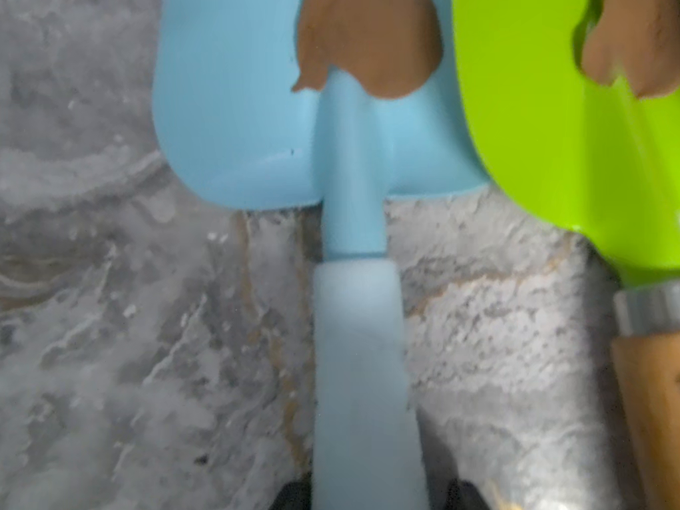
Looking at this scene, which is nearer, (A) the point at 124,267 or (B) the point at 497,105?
(B) the point at 497,105

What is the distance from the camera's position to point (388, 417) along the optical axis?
76 millimetres

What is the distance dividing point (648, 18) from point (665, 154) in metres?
0.025

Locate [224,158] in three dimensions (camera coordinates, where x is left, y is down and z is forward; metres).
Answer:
(0.023, -0.019, 0.095)

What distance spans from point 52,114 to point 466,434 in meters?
0.114

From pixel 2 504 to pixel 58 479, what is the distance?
0.014 meters

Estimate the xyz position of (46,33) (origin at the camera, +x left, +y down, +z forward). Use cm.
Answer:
(6.5, -4.7, 10.9)

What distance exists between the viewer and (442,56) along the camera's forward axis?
0.091 meters

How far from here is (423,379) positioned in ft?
0.314

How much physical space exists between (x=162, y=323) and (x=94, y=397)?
0.073 ft

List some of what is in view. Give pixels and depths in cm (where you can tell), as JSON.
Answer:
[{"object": "green trowel", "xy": [584, 110], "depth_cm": 8.4}, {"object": "soil", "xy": [369, 36], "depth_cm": 9.3}, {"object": "blue trowel", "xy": [356, 311]}]

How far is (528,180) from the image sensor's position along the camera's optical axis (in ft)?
0.273

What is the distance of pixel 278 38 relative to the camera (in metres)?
0.097

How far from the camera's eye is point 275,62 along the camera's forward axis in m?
0.096

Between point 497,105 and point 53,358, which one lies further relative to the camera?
point 53,358

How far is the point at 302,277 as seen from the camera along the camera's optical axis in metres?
0.100

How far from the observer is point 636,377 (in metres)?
0.074
